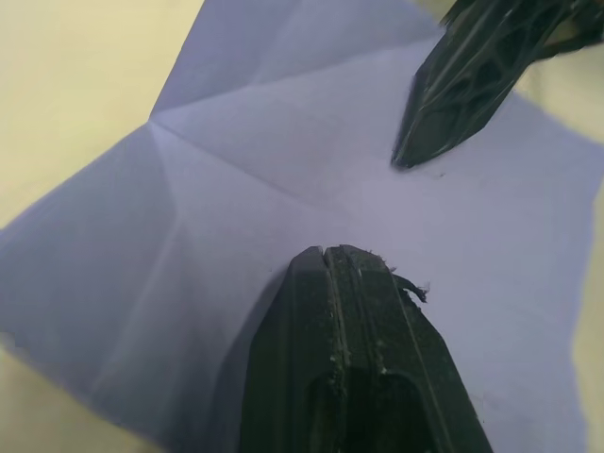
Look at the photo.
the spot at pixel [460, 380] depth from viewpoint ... 2.3 inches
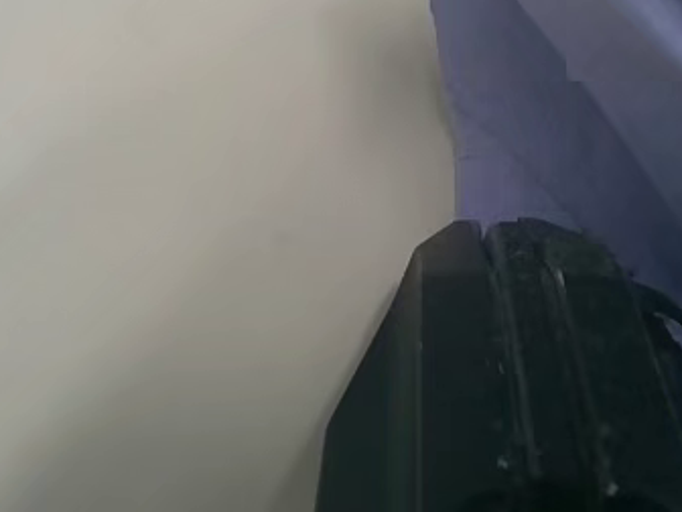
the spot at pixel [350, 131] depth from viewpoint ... 4.3 inches
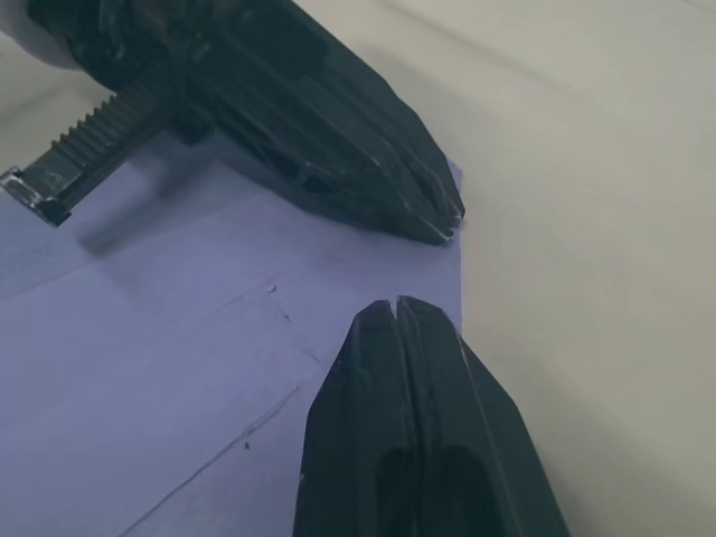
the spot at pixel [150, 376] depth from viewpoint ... 3.7 inches
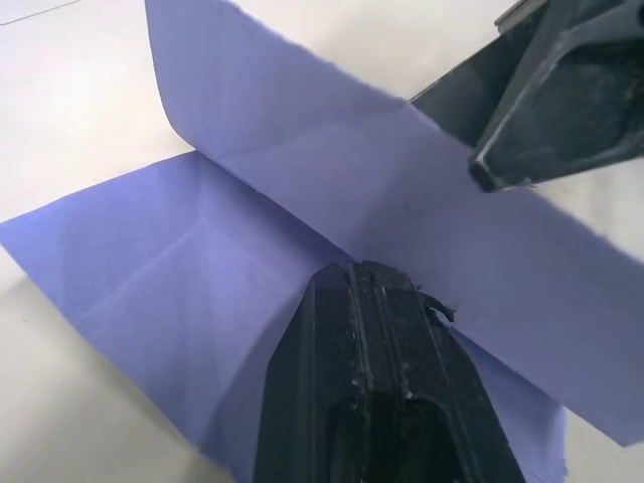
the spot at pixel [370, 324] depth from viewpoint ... 2.5 inches
